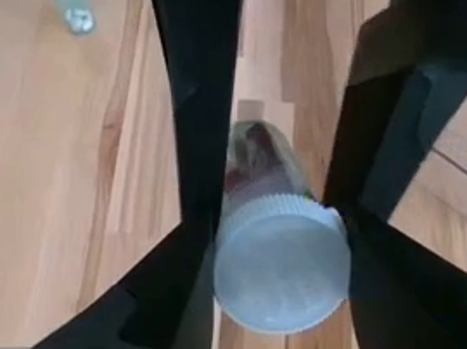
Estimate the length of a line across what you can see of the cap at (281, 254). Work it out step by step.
True size ≈ 2.6 cm
Edges: (281, 196), (281, 332)
Apparent size = 332 − 196 = 136 px
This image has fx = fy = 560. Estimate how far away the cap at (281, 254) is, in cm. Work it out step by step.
Depth = focal length × true size ÷ apparent size = 560 × 2.6 ÷ 136 = 10.7 cm
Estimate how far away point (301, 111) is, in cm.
43.2
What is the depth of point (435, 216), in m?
0.399
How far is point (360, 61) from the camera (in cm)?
13.5
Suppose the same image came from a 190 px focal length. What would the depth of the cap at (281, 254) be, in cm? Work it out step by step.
Depth = focal length × true size ÷ apparent size = 190 × 2.6 ÷ 136 = 3.6 cm
